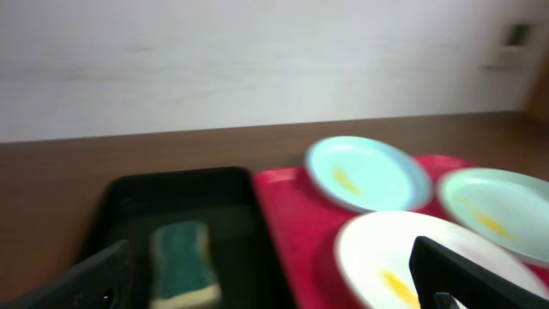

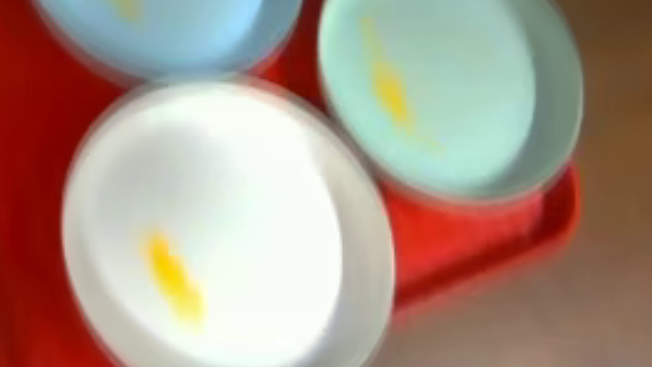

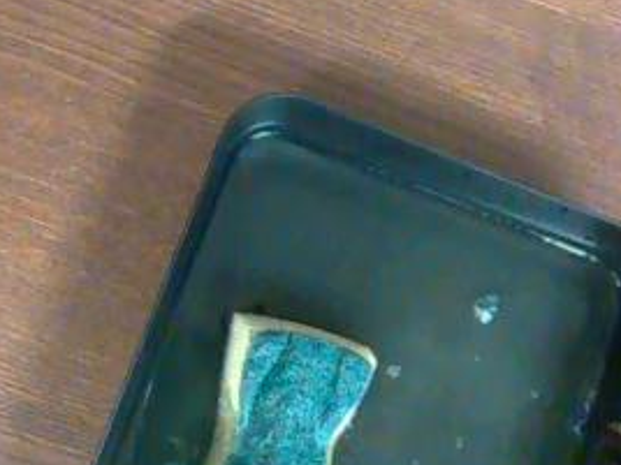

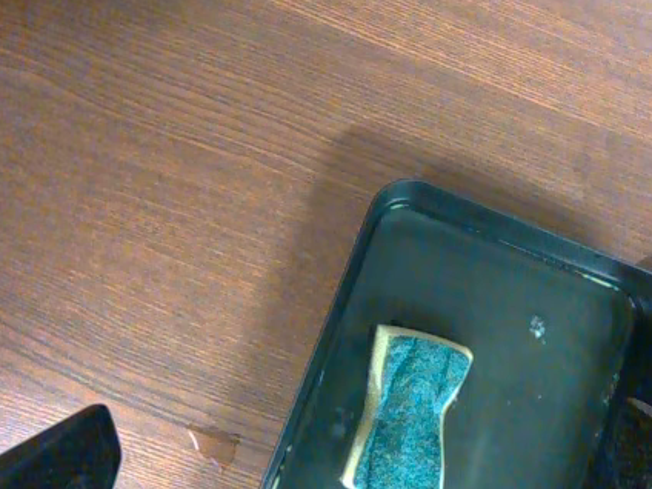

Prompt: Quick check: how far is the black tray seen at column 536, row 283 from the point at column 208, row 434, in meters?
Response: 0.221

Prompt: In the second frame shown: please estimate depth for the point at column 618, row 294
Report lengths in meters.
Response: 0.590

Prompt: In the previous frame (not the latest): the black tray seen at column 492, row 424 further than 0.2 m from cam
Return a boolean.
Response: True

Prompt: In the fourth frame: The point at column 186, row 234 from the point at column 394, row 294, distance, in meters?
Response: 0.134

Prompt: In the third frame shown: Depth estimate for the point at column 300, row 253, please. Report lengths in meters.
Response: 0.314

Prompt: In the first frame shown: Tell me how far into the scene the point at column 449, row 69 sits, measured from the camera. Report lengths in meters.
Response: 0.751

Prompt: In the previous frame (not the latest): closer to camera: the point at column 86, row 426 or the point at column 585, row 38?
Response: point at column 86, row 426

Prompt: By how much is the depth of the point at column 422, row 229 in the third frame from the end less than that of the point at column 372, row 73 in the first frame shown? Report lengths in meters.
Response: 0.163

